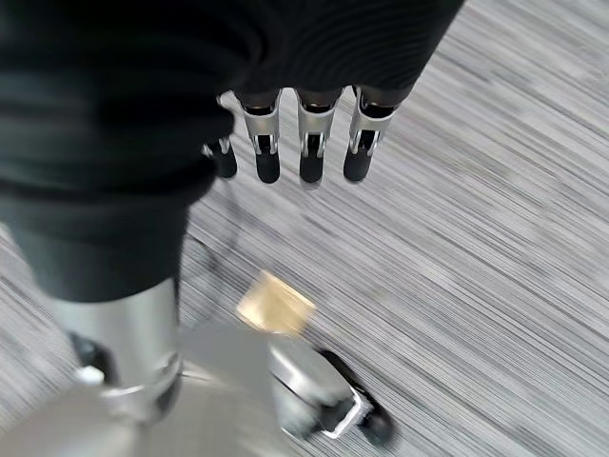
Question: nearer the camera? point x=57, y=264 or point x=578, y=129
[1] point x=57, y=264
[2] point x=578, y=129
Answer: 1

